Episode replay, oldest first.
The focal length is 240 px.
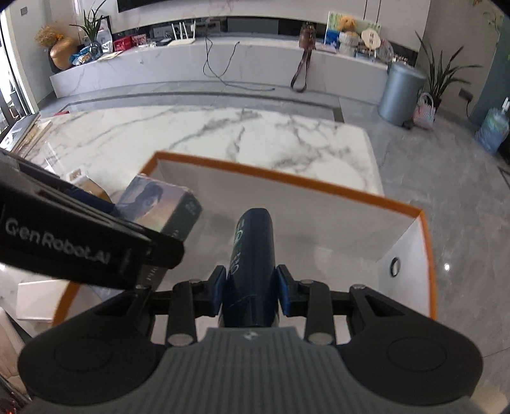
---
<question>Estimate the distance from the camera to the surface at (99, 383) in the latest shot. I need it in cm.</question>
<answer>3.4 cm</answer>
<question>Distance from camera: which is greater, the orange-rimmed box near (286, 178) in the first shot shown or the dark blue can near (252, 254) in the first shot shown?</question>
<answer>the orange-rimmed box</answer>
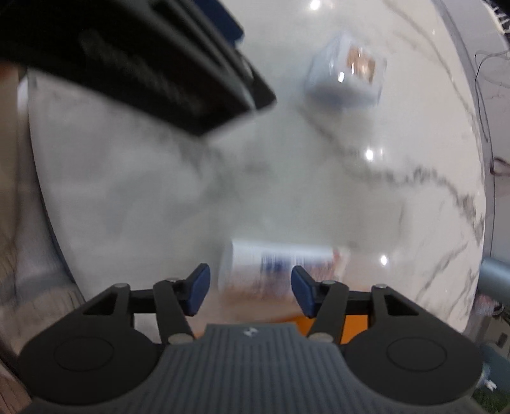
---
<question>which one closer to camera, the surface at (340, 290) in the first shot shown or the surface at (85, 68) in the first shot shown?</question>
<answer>the surface at (340, 290) in the first shot shown</answer>
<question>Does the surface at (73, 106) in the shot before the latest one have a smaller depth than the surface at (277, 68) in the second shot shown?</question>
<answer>no</answer>
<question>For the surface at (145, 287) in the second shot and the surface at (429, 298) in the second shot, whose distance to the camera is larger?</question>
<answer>the surface at (429, 298) in the second shot</answer>
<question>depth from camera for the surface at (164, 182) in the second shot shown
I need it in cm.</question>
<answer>18.5 cm</answer>
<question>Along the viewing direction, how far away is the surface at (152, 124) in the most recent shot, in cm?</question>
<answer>17.4 cm</answer>
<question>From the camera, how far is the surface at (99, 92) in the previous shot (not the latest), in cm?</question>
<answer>164.9 cm</answer>
